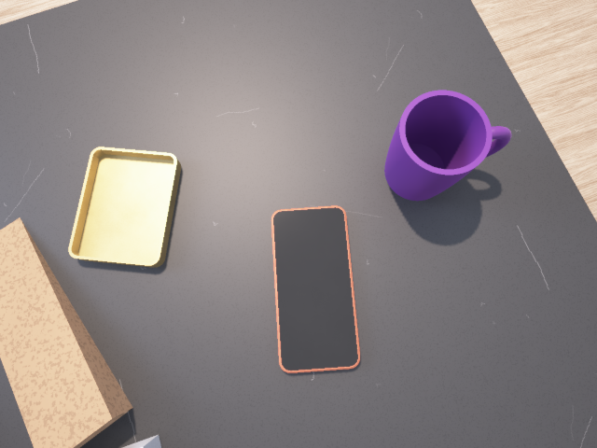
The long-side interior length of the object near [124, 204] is 10.2 cm.
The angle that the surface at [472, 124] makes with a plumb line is 1°.
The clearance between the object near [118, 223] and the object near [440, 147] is 19.5 cm.
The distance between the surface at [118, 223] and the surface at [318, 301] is 19.9 cm.
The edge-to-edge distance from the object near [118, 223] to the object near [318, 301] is 9.4 cm.
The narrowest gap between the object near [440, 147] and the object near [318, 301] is 5.0 cm.
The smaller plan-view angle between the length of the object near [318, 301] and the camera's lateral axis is 86°.
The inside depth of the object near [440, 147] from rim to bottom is 7.9 cm.
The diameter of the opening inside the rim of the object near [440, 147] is 6.1 cm.
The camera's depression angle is 77°.
